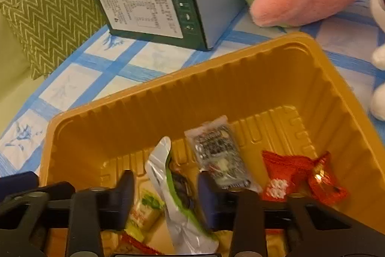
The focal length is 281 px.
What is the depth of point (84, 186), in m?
0.269
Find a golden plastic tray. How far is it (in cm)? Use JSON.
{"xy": [241, 53], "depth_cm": 24.2}
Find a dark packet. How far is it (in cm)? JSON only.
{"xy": [215, 147], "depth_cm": 24.2}
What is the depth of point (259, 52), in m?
0.235
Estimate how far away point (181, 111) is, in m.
0.269
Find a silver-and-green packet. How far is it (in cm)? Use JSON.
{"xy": [167, 170], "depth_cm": 23.8}
